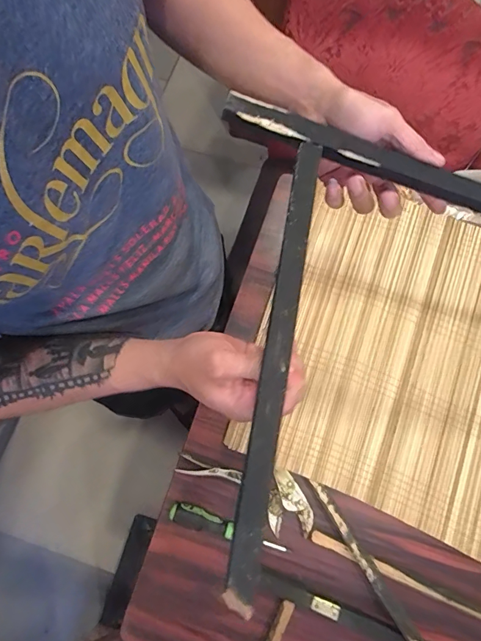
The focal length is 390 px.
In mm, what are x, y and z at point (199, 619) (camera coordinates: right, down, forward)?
(-62, 451, 594)

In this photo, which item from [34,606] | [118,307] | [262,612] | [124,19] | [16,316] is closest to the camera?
[124,19]

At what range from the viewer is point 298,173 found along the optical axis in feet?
1.018

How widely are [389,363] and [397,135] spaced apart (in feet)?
1.356

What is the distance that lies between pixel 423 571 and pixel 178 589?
1.214 ft

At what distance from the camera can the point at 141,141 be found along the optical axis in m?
0.300

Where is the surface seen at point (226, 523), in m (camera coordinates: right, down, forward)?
(-0.021, 0.311, 0.603)

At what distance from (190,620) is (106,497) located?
829 mm

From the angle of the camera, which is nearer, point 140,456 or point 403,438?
point 403,438

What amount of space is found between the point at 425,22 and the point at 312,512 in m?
0.869

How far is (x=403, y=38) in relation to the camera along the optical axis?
75.6 cm

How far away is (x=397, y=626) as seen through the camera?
552mm

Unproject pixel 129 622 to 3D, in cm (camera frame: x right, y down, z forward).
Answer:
(-16.9, 45.8, 59.6)

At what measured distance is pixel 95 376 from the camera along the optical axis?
14.00 inches

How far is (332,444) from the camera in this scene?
61.8 centimetres

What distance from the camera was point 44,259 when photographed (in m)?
0.275

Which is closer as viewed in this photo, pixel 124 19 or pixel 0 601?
pixel 124 19

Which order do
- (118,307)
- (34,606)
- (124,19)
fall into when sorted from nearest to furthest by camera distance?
(124,19) → (118,307) → (34,606)

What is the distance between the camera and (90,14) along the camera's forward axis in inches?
8.67

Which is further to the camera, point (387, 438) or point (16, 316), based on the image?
point (387, 438)

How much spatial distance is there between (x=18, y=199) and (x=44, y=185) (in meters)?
0.022

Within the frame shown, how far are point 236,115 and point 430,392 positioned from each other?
531mm

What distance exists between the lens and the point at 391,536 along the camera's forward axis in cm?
60.6
